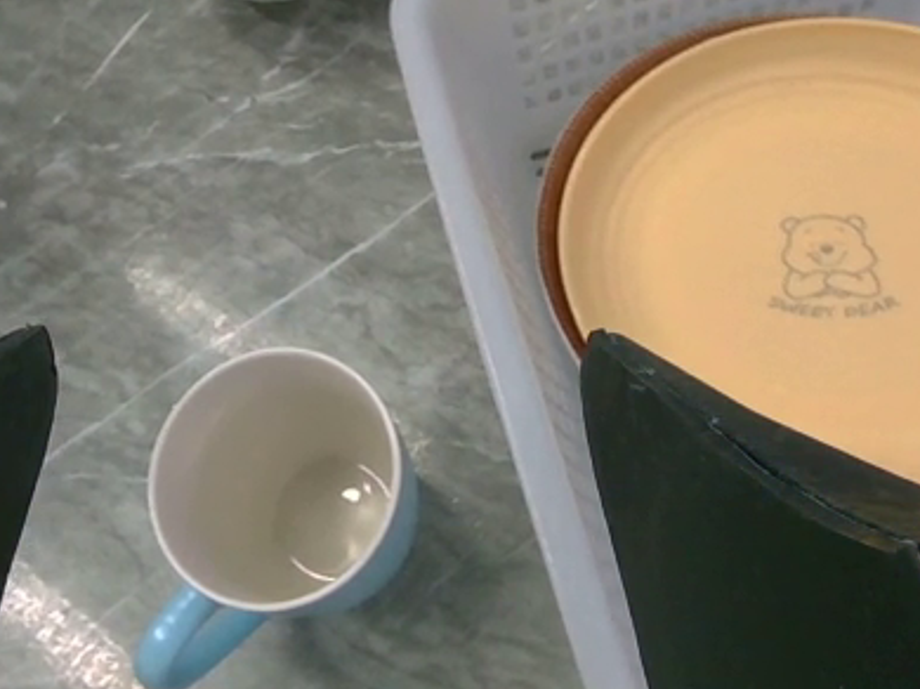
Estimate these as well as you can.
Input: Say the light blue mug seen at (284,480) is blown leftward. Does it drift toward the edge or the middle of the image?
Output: the edge
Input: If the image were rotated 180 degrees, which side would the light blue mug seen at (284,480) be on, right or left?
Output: right
